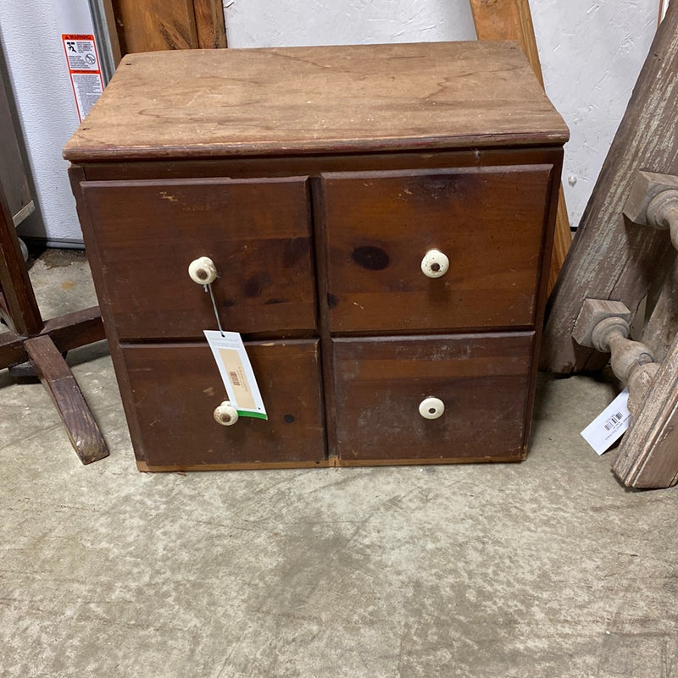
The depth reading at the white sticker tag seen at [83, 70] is 1.84 meters.
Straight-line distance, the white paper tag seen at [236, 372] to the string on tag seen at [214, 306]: 0.10 meters.
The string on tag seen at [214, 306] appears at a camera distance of 1.40 meters.
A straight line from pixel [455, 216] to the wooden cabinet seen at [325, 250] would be 0.16 meters long.
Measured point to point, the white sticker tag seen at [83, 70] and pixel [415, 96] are 0.68 meters apart.
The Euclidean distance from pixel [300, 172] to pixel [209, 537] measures 0.48 meters.
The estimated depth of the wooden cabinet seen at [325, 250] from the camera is 1.38 meters.
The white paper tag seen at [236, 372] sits 1.46 meters from the camera.
